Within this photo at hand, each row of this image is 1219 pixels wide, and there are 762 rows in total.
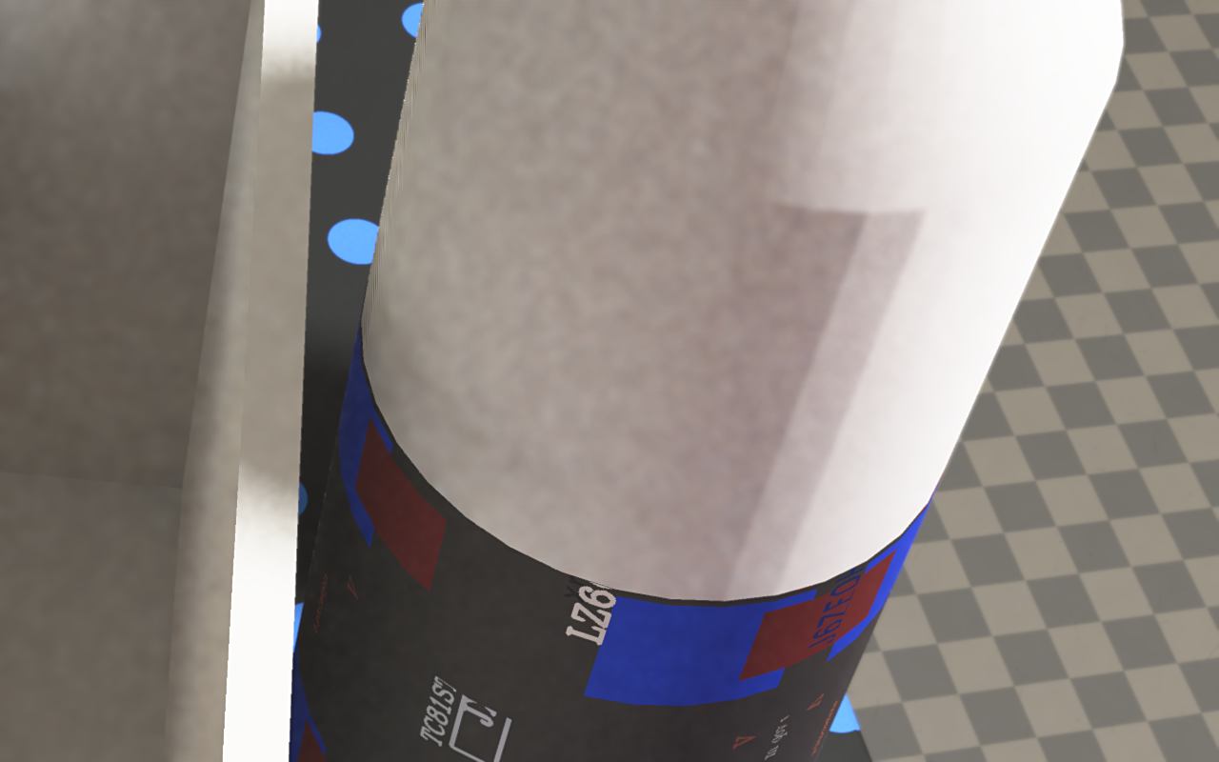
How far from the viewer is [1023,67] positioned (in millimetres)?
357

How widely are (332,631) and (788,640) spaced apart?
7.6cm

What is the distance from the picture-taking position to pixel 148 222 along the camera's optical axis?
0.54m

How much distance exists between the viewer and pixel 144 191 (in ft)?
1.75

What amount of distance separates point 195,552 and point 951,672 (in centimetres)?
109.7

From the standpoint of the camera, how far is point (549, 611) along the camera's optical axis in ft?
1.36

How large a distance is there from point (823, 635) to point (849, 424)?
0.05 m

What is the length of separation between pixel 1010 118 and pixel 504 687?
122mm

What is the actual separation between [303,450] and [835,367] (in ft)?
0.84

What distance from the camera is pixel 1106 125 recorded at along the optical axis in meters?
1.87

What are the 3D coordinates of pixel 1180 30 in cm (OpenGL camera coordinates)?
(36.8, 22.5, -194.0)

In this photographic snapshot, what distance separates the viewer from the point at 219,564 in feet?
1.37

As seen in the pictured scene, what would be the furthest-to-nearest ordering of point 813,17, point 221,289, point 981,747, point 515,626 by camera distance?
point 981,747 > point 221,289 > point 515,626 > point 813,17

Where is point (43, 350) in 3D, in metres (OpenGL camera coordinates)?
(-0.106, 0.006, -0.565)

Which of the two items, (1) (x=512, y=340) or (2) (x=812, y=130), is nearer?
(2) (x=812, y=130)

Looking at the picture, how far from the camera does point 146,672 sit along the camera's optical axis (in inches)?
22.36

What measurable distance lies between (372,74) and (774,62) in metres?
0.35

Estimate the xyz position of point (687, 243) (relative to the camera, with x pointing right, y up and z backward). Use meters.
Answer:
(0.009, 0.016, -0.359)

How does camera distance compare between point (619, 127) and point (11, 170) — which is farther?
point (11, 170)

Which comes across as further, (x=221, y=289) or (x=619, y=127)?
(x=221, y=289)

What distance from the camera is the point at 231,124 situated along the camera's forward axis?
1.713ft

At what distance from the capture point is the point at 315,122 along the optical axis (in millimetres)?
676

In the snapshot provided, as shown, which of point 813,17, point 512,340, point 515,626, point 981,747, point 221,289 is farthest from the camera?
point 981,747
